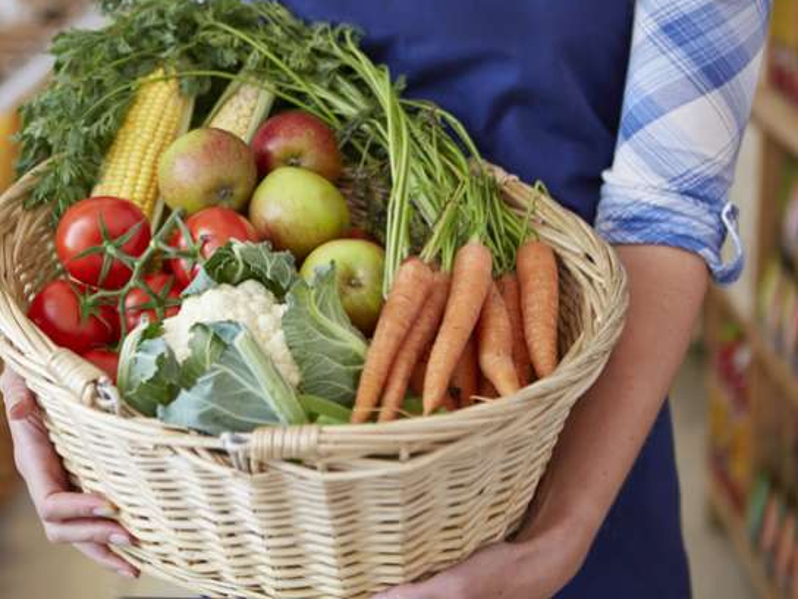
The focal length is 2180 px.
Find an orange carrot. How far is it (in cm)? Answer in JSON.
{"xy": [458, 319], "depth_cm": 159.0}
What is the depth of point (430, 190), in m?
1.738
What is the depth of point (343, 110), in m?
1.846
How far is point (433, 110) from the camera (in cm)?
182.5
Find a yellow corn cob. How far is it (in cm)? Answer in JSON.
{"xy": [144, 143], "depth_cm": 182.1}
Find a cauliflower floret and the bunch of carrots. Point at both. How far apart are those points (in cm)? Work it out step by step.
Cauliflower floret: pixel (239, 311), depth ≈ 156.1 cm
Bunch of carrots: pixel (462, 320), depth ≈ 159.2 cm
Difference across the image ≈ 16.2 cm
Depth difference = 159.2 − 156.1 = 3.1 cm
Distance = √(difference across the image² + depth difference²) = √(16.2² + 3.1²) = 16.5 cm
